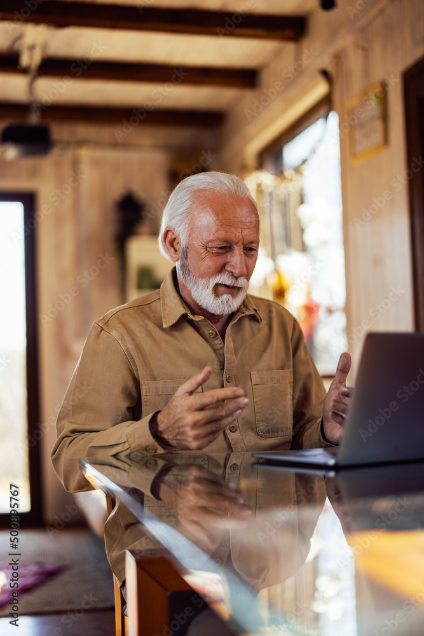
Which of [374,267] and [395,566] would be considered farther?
[374,267]

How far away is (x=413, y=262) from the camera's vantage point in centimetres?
278

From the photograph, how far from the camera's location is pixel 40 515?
5.42 metres

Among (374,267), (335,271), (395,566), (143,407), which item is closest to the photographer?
(395,566)

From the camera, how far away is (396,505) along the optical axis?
2.89 ft

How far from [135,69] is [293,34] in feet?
4.00

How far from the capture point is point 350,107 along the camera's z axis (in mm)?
3316

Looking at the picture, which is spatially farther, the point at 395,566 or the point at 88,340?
the point at 88,340

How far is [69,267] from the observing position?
5508 millimetres

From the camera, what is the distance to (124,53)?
439cm

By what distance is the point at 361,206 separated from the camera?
10.6ft

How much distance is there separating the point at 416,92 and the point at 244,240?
4.62 feet

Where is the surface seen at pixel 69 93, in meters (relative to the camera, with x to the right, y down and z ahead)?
(-1.13, -1.78, 5.11)

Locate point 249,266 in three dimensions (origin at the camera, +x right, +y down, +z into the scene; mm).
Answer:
(108, -149, 1859)

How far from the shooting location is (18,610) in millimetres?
3004

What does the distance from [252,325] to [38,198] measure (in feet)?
13.4

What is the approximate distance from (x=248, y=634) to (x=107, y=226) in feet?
17.2

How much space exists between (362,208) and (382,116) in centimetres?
45

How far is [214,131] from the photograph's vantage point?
229 inches

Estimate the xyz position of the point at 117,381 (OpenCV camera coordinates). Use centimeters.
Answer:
(-24, 16, 165)

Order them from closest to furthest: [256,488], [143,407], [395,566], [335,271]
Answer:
[395,566]
[256,488]
[143,407]
[335,271]

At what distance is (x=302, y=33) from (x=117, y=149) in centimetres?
226

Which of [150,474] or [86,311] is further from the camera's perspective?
[86,311]
